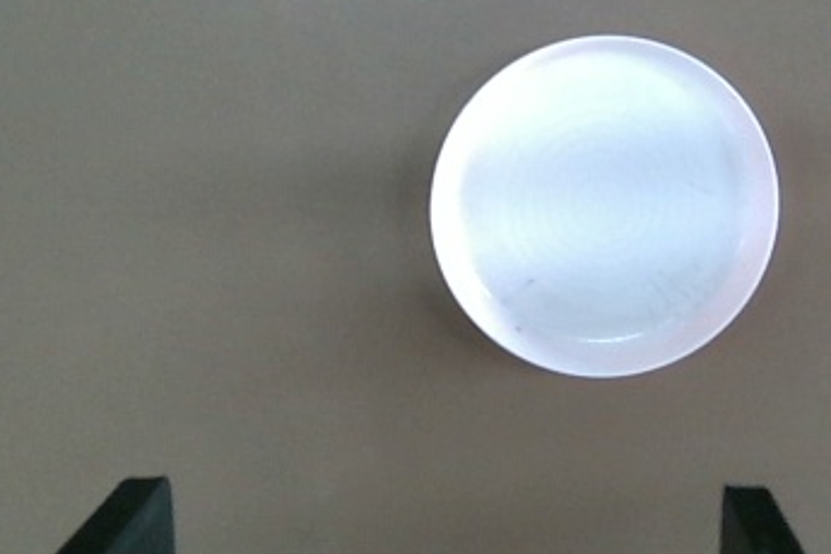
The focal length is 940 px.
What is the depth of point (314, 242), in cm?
51.1
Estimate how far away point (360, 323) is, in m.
0.520
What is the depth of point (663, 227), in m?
0.512
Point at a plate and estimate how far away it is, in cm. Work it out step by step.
Pixel: (603, 189)
Opposite edges: (429, 207), (776, 207)
Size in the image = 776 - 429 = 347 px
Actual size ~ 18.4 cm
Distance from the camera = focal length * actual size / size in the image = 940 * 18.4 / 347 = 49.8 cm
